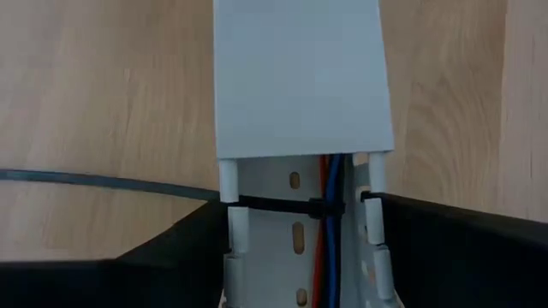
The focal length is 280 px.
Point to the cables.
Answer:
(331, 248)

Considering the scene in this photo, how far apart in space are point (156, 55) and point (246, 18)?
0.06m

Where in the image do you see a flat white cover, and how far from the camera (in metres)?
(300, 76), 0.085 metres

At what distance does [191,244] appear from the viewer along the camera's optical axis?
0.201ft

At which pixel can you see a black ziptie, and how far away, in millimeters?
(295, 206), 112 millimeters

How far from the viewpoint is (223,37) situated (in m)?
0.09

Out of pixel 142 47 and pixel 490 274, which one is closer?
pixel 490 274

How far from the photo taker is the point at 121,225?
11.5cm

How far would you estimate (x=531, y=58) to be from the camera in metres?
0.13

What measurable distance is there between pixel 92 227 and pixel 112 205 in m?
0.01

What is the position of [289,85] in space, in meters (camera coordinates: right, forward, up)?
(0.004, 0.085, 0.022)

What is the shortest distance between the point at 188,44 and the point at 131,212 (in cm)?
7.8

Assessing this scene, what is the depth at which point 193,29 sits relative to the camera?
12.7cm

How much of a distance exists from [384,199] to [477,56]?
9.4 cm

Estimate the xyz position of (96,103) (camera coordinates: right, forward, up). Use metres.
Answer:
(-0.080, 0.122, 0.024)

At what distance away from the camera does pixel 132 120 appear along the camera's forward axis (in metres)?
0.12

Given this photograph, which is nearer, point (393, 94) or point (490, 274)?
point (490, 274)

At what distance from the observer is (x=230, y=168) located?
0.09 meters

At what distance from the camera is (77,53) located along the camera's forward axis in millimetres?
125

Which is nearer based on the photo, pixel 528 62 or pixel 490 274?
pixel 490 274
